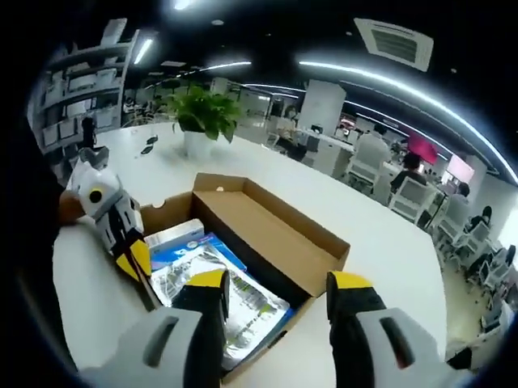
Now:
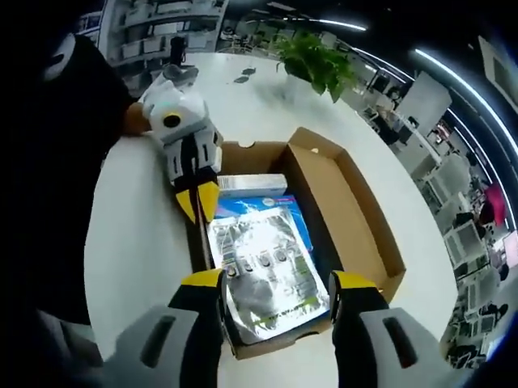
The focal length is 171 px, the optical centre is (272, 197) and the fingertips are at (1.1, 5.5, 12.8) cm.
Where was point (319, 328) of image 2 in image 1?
[286, 327]
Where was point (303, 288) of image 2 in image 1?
[252, 301]
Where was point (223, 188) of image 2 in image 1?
[152, 246]
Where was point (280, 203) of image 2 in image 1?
[202, 242]
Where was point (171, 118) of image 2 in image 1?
[94, 194]
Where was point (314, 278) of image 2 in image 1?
[258, 290]
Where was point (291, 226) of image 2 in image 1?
[218, 256]
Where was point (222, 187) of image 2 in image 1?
[150, 245]
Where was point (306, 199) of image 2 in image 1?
[224, 231]
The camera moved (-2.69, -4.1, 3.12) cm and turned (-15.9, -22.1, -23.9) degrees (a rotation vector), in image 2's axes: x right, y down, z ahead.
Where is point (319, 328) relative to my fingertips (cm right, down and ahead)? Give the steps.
Match in image 1: (286, 327)
Lens distortion: too large to triangulate
Estimated depth ≈ 14.1 cm
Right of the camera ≈ 5.1 cm
Down from the camera ≈ 14.5 cm
From the fingertips = (right, down, depth) − fingertips = (5.1, 14.5, 14.1) − (1.1, 5.5, 12.8) = (4.0, 9.0, 1.3) cm
Between the fingers? no
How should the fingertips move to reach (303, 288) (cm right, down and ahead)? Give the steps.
Match in image 1: (252, 301)
Lens distortion: large, but it mostly cancels out here
Corrected for the turn = (252, 301) rotated by (15.9, 22.1, 23.9) degrees = (289, 243)
Shift in y = 243 − 288 = -45 px
Pixels from centre = 243 − 197 = 46 px
Depth = (focal length × move down − pixels from centre × move ahead) ÷ shift = (171 × (-4.1) − 46 × 3.12) ÷ (-45) = (-701.1 − 143.52) ÷ (-45) = -844.62 ÷ (-45) = 18.8 cm
Right of the camera ≈ 3.9 cm
Down from the camera ≈ 11.5 cm
From the fingertips = (right, down, depth) − fingertips = (3.9, 11.5, 18.8) − (1.1, 5.5, 12.8) = (2.8, 6.0, 6.0) cm
Between the fingers? no
